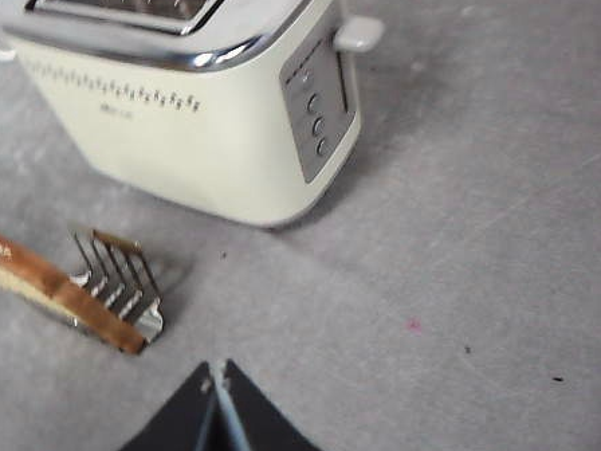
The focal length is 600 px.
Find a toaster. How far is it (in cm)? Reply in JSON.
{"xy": [189, 61], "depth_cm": 35.8}
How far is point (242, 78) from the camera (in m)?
0.36
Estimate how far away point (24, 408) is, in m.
0.46
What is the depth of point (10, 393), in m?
0.47
